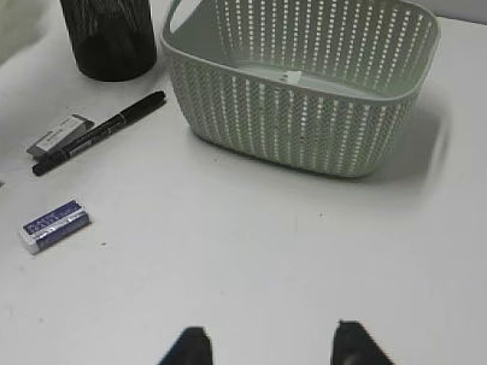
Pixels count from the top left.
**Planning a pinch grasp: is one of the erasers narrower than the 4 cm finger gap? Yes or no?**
yes

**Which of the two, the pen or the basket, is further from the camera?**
the pen

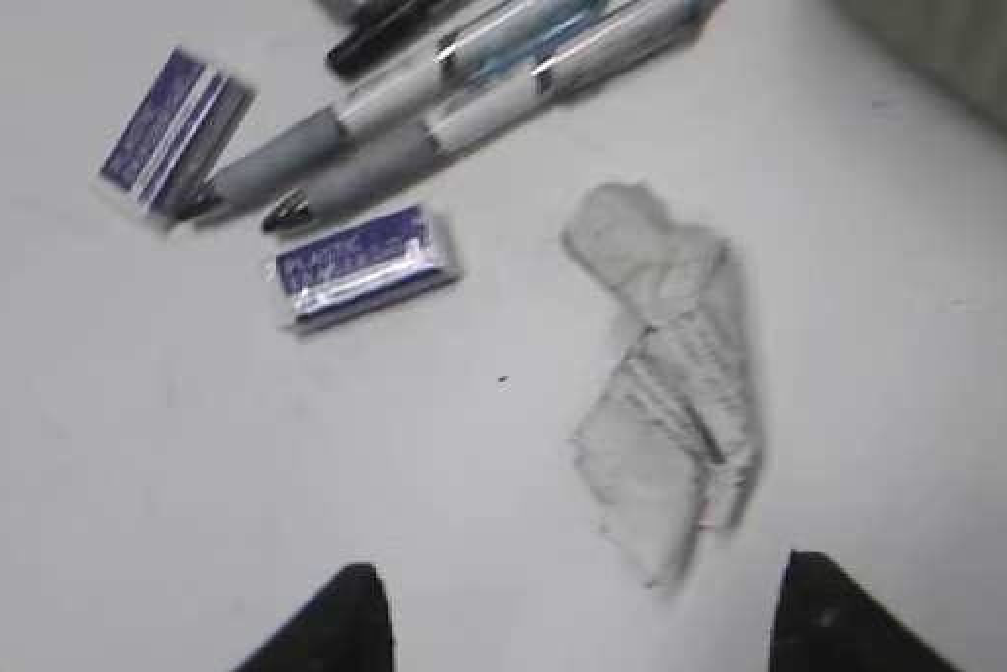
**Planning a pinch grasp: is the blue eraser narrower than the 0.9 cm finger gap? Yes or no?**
no

